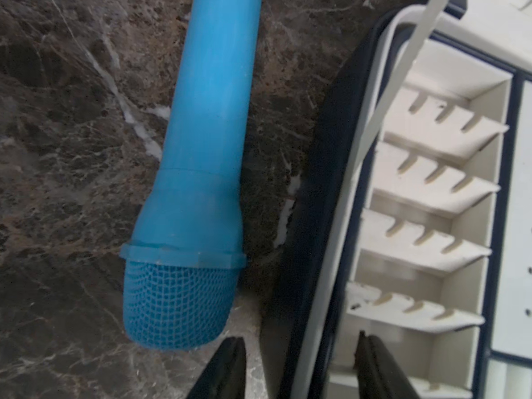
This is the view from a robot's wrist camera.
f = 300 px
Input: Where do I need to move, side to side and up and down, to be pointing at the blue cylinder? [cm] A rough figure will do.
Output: Adjust 4 cm to the left and 2 cm up.
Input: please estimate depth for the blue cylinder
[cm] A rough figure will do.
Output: Close to 11 cm.
